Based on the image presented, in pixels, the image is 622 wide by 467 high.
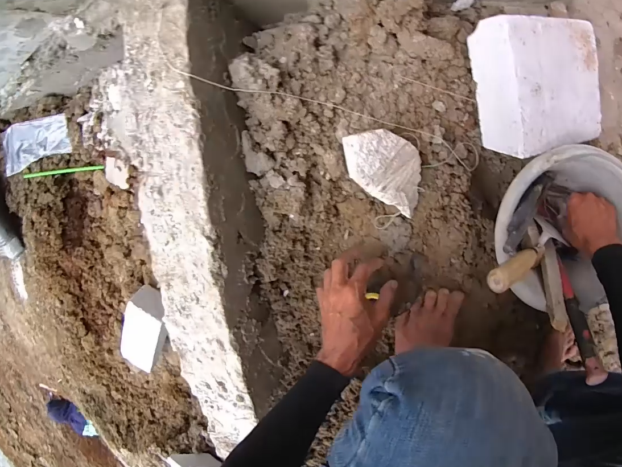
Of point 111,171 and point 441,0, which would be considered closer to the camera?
point 441,0

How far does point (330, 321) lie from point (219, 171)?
246 mm

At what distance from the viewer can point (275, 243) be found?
0.52 meters

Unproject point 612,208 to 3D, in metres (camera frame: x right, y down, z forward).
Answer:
(0.449, -0.046, 0.381)

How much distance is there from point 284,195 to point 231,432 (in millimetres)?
392

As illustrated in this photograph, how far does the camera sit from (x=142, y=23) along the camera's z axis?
0.37 meters

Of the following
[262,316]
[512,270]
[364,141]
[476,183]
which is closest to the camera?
[512,270]

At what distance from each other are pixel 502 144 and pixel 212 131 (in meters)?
0.40

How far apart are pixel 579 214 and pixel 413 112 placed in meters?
0.30

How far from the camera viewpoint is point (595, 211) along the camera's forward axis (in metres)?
0.38

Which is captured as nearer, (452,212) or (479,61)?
(479,61)

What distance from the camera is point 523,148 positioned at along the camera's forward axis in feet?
1.31

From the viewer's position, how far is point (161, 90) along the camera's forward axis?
38.5cm

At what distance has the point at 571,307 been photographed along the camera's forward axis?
15.80 inches

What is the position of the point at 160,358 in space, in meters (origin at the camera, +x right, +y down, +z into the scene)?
(-0.381, 0.296, 0.765)

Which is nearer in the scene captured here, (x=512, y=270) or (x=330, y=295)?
(x=512, y=270)

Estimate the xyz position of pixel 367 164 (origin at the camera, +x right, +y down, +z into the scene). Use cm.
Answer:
(7.5, -9.3, 46.2)

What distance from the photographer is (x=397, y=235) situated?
0.54 metres

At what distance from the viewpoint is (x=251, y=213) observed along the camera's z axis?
0.51 meters

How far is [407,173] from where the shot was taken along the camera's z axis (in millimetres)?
478

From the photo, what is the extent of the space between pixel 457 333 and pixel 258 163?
44.5 cm

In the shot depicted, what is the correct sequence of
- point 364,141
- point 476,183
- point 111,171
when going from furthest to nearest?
point 111,171, point 476,183, point 364,141

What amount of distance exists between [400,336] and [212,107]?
1.526 feet
